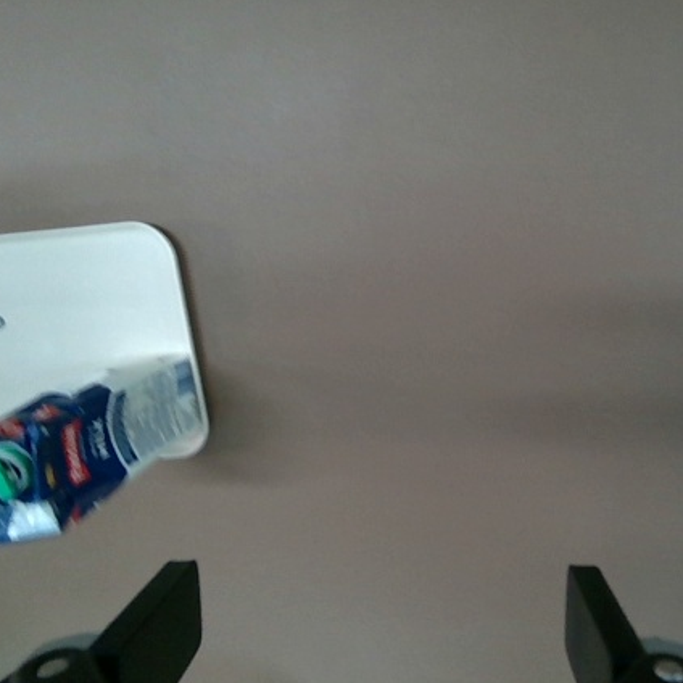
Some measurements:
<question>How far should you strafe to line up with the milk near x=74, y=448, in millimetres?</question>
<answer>My estimate is 228 millimetres to the left.</answer>
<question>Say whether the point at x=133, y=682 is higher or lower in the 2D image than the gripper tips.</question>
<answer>The point at x=133, y=682 is lower in the 2D image.</answer>
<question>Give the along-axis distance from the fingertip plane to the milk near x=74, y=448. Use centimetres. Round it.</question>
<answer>Roughly 26 centimetres ahead of the tips.</answer>
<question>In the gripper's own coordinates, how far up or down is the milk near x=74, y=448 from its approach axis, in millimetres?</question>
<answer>The gripper should go 34 millimetres down.</answer>
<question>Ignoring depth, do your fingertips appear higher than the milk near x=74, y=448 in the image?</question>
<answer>No.</answer>
